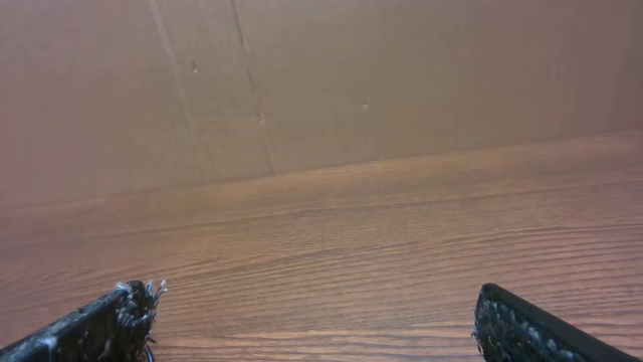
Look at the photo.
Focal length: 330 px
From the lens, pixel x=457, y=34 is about 52.7 centimetres away.
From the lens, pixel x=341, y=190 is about 54.8 centimetres away.
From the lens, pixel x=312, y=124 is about 61.1 centimetres away.
